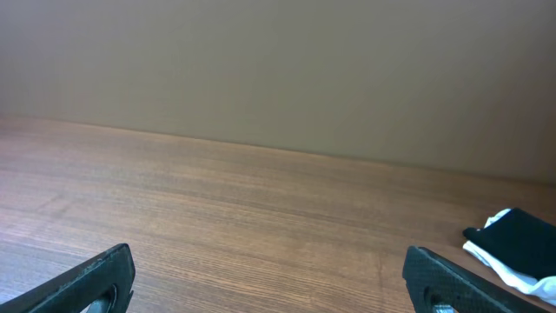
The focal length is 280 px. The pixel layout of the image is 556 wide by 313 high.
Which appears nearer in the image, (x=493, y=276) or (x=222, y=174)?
(x=493, y=276)

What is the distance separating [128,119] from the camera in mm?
688

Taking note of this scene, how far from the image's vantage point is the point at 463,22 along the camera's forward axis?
472 millimetres

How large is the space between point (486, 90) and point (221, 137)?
1.774ft

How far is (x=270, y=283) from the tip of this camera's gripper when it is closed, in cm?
24.3

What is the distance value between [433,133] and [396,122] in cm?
7.6

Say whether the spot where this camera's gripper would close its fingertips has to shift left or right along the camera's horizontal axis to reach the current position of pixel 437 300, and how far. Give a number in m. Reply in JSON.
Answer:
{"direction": "right", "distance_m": 0.047}

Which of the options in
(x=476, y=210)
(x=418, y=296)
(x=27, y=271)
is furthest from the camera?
(x=476, y=210)

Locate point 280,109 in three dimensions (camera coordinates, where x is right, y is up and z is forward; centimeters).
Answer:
(1.0, 10.0, 60.3)

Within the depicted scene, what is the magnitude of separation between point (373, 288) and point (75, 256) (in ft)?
1.14

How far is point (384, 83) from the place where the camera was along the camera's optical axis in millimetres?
541

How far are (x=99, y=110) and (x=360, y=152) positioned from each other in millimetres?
636

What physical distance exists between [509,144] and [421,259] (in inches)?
24.55

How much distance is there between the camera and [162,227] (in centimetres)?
38.4

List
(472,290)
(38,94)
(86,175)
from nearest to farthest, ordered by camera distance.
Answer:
(472,290) → (86,175) → (38,94)

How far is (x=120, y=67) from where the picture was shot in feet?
2.07

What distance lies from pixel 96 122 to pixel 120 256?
0.75 meters

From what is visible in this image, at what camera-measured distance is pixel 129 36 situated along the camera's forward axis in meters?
0.59

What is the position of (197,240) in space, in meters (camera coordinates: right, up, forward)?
(-0.101, -0.110, 0.366)

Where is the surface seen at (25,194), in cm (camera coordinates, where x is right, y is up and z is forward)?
(-38.9, -6.0, 43.5)

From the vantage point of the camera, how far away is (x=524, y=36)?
0.47 meters

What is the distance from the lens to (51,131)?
66.4 centimetres

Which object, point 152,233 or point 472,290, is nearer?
point 472,290

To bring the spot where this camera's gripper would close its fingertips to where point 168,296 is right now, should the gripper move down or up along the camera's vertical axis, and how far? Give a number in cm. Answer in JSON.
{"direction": "down", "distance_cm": 11.0}

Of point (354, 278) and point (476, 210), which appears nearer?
point (354, 278)

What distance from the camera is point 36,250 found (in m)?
0.33

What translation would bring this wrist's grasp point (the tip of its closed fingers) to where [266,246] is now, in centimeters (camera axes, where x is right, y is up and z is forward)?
(-1.1, -8.3, 27.0)
